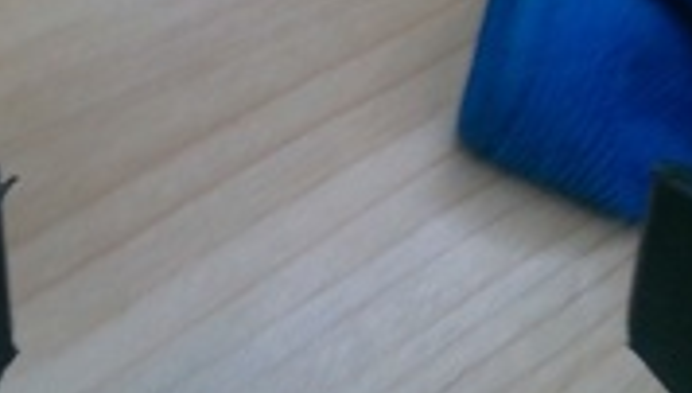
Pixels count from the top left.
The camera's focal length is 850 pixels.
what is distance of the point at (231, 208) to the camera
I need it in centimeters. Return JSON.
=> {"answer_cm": 15.6}
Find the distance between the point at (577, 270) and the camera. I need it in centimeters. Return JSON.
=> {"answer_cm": 16.2}
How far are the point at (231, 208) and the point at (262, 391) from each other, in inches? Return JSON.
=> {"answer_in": 1.4}
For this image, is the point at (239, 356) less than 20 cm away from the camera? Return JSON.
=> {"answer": true}
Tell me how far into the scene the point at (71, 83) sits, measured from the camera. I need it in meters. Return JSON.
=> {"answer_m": 0.164}
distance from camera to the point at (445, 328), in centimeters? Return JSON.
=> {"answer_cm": 15.1}
